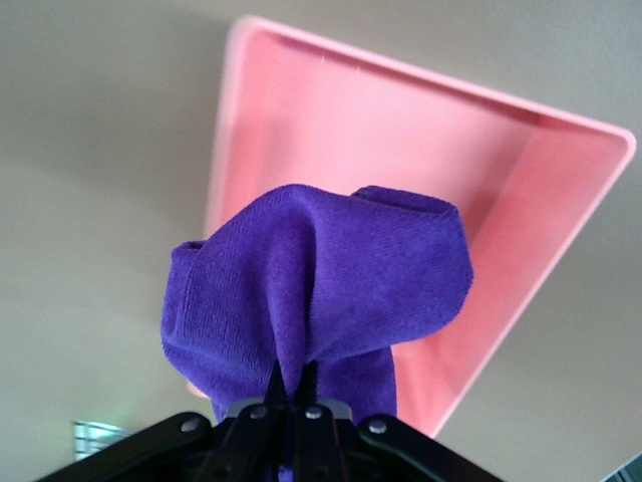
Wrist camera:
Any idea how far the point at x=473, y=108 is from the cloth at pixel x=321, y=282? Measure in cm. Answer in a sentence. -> The segment joining the point at x=473, y=108 and the cloth at pixel x=321, y=282 has a length of 24.0 centimetres.
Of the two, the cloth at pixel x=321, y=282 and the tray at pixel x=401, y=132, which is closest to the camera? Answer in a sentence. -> Of the cloth at pixel x=321, y=282 and the tray at pixel x=401, y=132, the lower depth value goes to the cloth.
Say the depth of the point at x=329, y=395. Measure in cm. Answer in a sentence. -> As far as I can tell, the point at x=329, y=395 is 16.3 centimetres from the camera.
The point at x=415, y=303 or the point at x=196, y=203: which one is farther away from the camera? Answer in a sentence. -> Looking at the point at x=415, y=303 and the point at x=196, y=203, the one further back is the point at x=196, y=203.
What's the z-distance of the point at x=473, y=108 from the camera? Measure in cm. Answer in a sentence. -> As far as I can tell, the point at x=473, y=108 is 31.4 centimetres from the camera.
